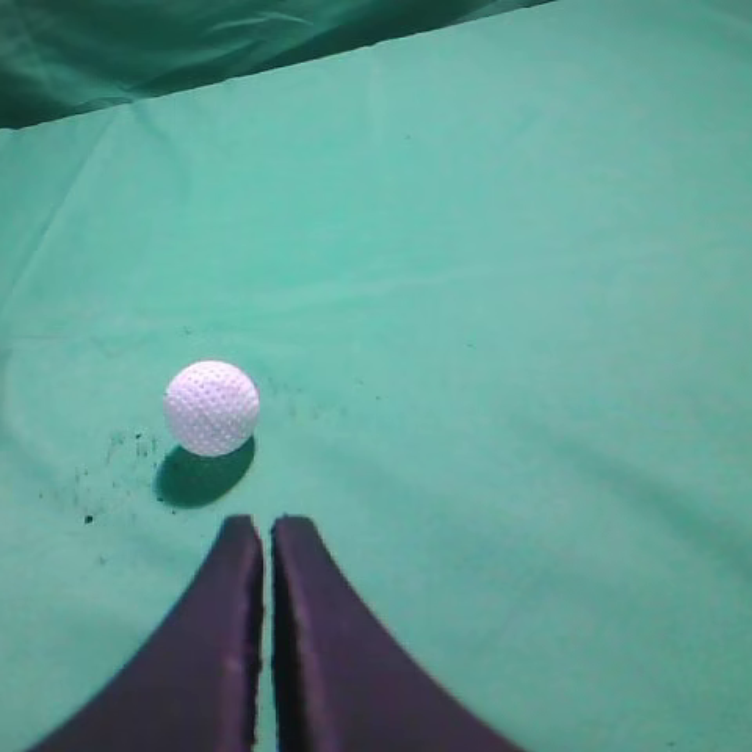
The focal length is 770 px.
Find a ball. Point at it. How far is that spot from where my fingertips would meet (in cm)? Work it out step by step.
Where the fingertips would meet: at (259, 508), depth ~ 12.1 cm
Ball: at (212, 400), depth ~ 29.9 cm
Ahead = object depth - fingertip depth = 29.9 - 12.1 = 17.8 cm
Right of the fingertips ~ -2.0 cm
Down from the fingertips ~ -0.5 cm
Straight-line distance = sqrt(ahead**2 + right**2 + down**2) = sqrt(17.8**2 + (-2.0)**2 + (-0.5)**2) = 17.9 cm
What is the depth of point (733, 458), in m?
0.254
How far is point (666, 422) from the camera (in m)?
0.272
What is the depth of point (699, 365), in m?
0.287
